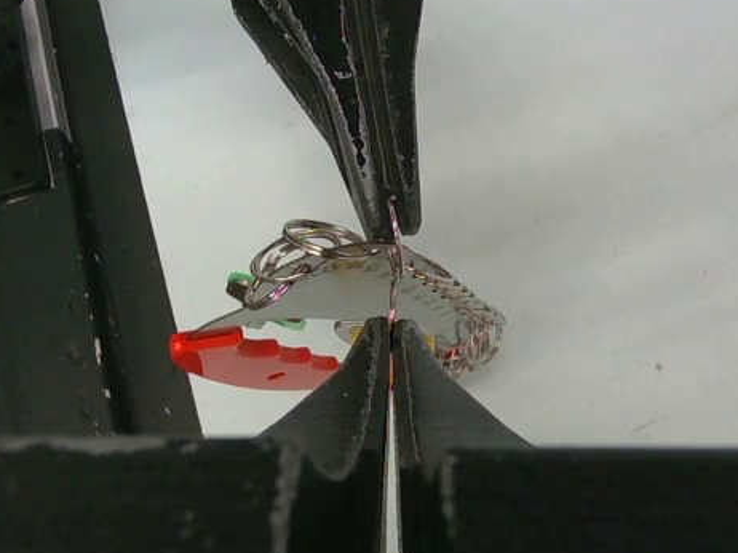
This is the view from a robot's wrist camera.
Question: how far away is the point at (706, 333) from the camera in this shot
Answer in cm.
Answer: 35.6 centimeters

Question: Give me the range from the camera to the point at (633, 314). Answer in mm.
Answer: 360 millimeters

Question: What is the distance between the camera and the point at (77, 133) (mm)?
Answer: 406 millimeters

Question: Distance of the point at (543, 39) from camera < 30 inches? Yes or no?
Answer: yes

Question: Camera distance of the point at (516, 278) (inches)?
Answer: 14.5 inches

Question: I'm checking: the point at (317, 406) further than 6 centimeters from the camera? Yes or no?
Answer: yes

